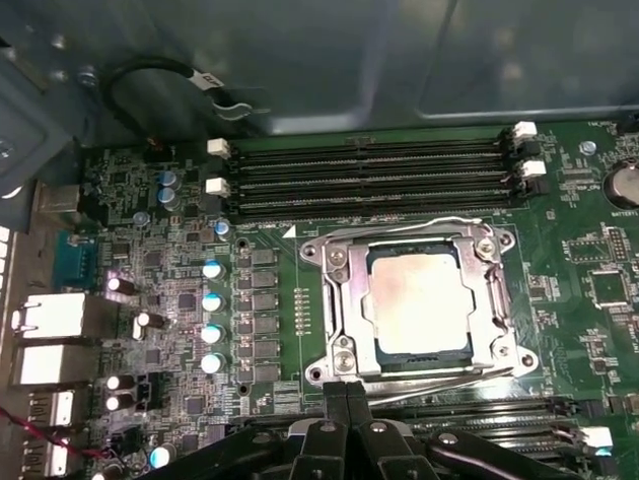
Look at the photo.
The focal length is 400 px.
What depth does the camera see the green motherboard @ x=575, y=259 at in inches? 7.5 inches
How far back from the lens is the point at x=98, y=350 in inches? 7.0 inches
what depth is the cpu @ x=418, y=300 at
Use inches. 7.0 inches
